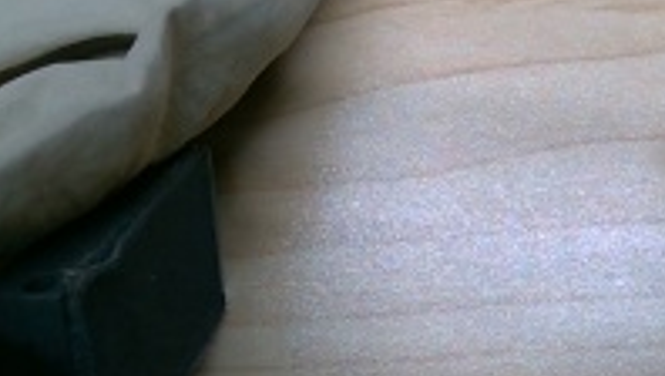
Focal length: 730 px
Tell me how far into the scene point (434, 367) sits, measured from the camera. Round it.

The estimated depth of point (434, 367) from the camera is 0.10 metres.

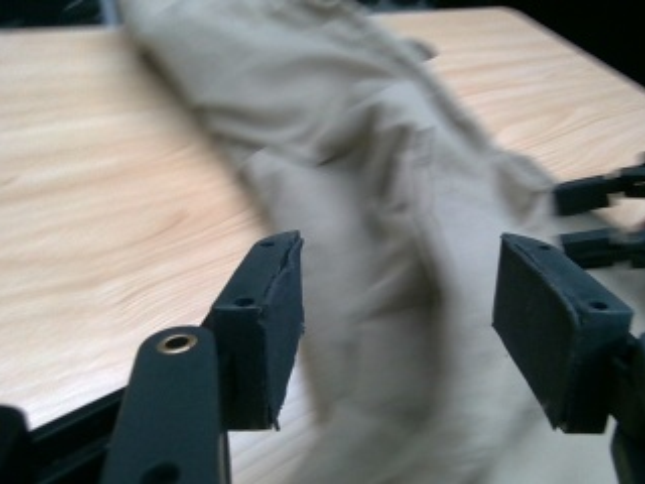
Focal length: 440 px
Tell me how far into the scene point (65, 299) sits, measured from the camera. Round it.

The estimated depth of point (65, 299) from the camera is 0.21 metres.

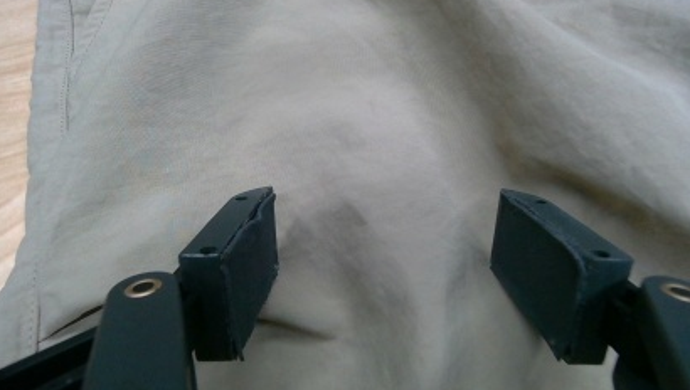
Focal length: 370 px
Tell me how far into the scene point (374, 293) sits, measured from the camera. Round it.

The estimated depth of point (374, 293) from the camera is 0.09 metres.

